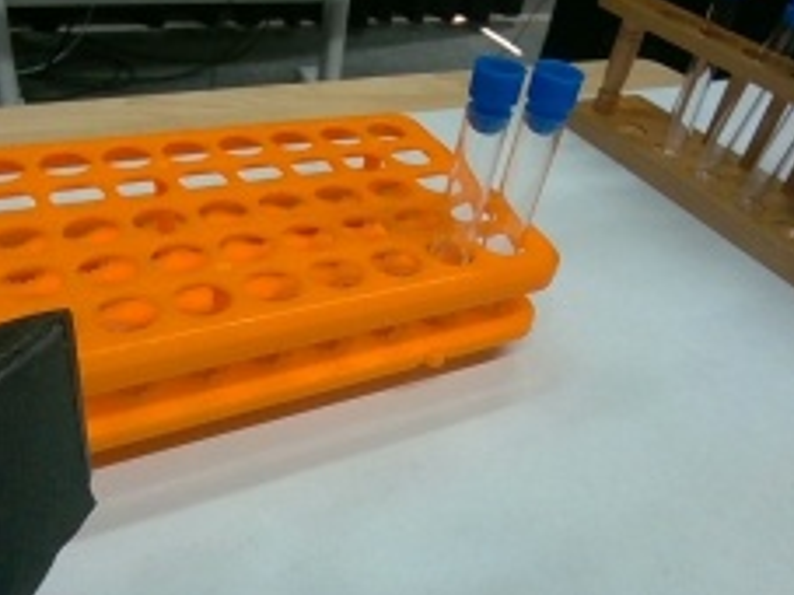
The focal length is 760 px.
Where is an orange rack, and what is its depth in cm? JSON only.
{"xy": [229, 246], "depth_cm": 25.9}
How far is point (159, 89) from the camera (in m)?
1.867
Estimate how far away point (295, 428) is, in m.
0.259
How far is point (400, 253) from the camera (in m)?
0.268
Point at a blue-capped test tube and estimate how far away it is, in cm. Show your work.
Pixel: (557, 78)
Edge pixels: (498, 249), (562, 63)
Size in pixels = sqrt((562 - 498)^2 + (249 - 63)^2) = 197 px
True size ≈ 6.6 cm
Distance from the camera = focal length * true size / size in pixels = 760 * 6.6 / 197 = 25.5 cm
